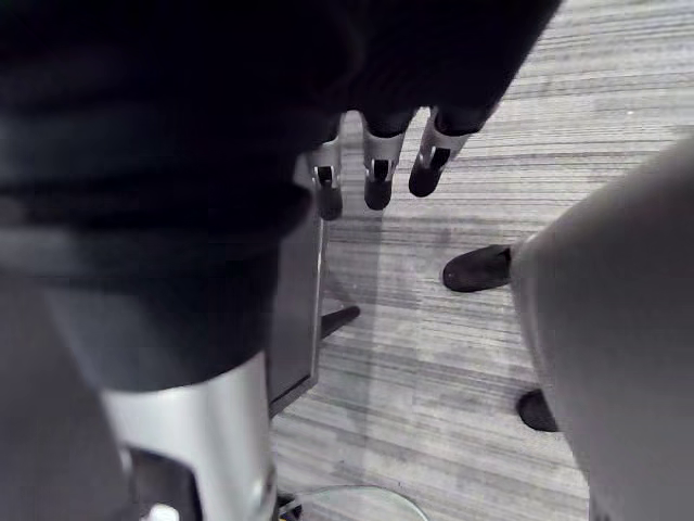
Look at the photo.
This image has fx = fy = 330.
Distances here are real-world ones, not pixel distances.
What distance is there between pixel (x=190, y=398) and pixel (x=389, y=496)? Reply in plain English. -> The estimated distance from pixel (x=389, y=496) to pixel (x=190, y=398) is 732 millimeters.
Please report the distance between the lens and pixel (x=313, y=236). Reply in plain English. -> The camera is separated from pixel (x=313, y=236) by 390 millimeters.
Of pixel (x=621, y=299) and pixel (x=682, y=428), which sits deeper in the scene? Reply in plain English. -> Of pixel (x=621, y=299) and pixel (x=682, y=428), the more distant from the viewpoint is pixel (x=621, y=299).
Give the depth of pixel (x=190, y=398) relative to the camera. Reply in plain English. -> From the look of it, pixel (x=190, y=398) is 69 millimeters from the camera.
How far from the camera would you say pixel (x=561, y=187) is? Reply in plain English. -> The distance between the lens and pixel (x=561, y=187) is 512 millimeters.
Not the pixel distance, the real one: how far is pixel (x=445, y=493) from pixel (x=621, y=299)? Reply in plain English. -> Measured point to point, pixel (x=445, y=493) and pixel (x=621, y=299) are 625 millimeters apart.
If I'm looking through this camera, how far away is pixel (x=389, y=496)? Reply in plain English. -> The range from the camera to pixel (x=389, y=496) is 652 millimeters.
